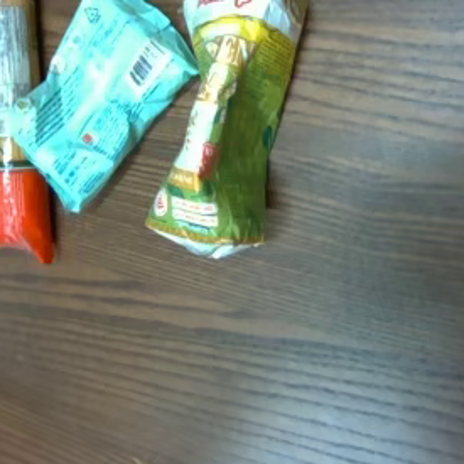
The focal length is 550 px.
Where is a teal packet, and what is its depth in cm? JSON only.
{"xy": [124, 63], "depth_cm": 30.6}
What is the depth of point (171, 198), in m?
0.26
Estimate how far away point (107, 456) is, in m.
0.37
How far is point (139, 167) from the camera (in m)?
0.34
